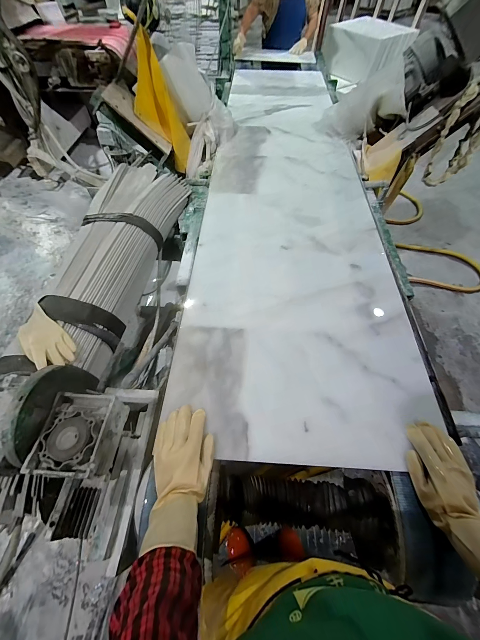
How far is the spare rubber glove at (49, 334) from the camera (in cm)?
74.1
